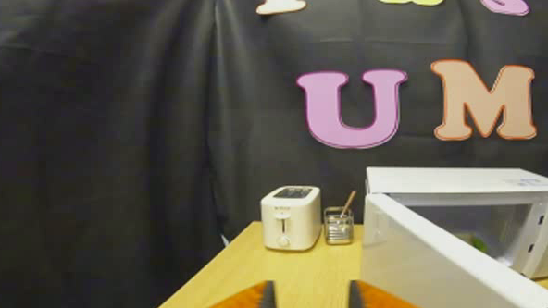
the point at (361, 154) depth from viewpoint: 84 cm
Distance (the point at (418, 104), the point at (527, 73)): 40 cm
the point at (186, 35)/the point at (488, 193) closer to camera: the point at (488, 193)
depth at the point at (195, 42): 89 cm
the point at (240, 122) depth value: 93 cm
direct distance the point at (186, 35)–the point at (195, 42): 5 cm
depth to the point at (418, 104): 78 cm
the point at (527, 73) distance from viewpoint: 63 cm
